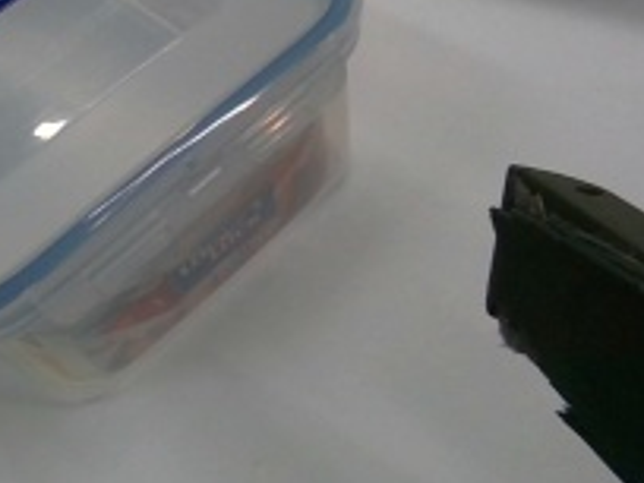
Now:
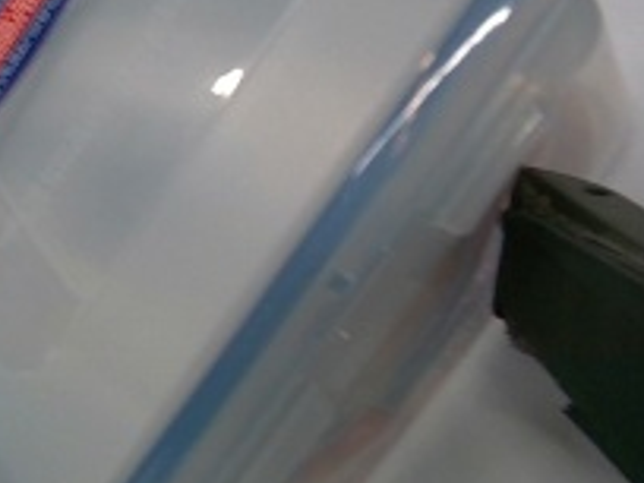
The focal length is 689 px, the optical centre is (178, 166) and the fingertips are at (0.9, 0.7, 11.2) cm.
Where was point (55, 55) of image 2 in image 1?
[16, 13]
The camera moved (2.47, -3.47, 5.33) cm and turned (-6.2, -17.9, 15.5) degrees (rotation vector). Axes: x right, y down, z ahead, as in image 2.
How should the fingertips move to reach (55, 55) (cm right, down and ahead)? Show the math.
In image 1: (16, 13)
Lens distortion: small
With the camera's turn undone = (16, 13) rotated by (6.2, 17.9, -15.5) degrees = (186, -40)
Parallax in x = 186 - 55 = 131 px
Pixels from centre = 186 - 178 = 8 px
Depth = (focal length * move right - pixels from centre * move ahead) / parallax = (689 * 2.47 - 8 * 5.33) / 131 = (1701.83 - 42.64) / 131 = 1659.19 / 131 = 12.7 cm
Right of the camera = (x - centre x) * depth / focal length = (55 - 178) * 12.7 / 689 = -2.3 cm
Down from the camera = (y - centre y) * depth / focal length = (55 - 166) * 12.7 / 689 = -2.0 cm
Offset = (right, down, depth) - fingertips = (-2.3, -2.0, 12.7) - (0.9, 0.7, 11.2) = (-3.2, -2.7, 1.5) cm
Between the fingers? no
